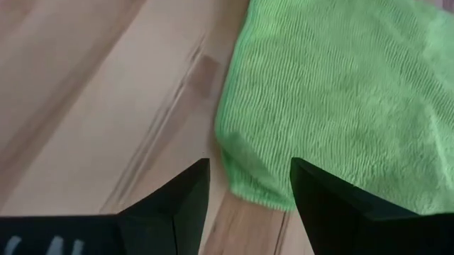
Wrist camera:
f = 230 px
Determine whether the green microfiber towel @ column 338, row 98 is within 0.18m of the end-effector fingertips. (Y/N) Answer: Y
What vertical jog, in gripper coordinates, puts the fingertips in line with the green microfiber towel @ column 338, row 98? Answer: 0.022m up
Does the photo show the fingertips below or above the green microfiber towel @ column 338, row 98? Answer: below
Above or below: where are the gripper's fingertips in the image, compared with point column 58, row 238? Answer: above
